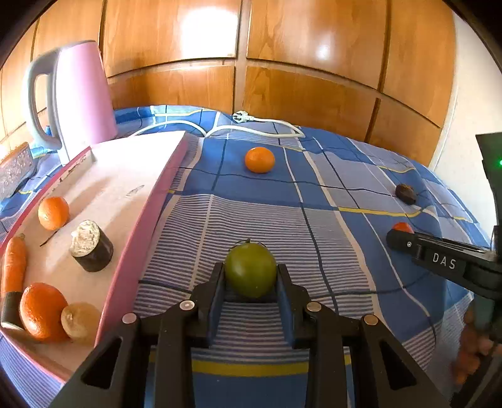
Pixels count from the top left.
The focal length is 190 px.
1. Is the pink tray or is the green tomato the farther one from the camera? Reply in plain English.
In this photo, of the pink tray and the green tomato, the more distant one is the pink tray.
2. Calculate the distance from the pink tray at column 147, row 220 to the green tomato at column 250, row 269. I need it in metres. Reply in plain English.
A straight line from the pink tray to the green tomato would be 0.084 m long.
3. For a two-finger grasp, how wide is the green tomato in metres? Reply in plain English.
To fit around the green tomato, the fingers should spread 0.031 m.
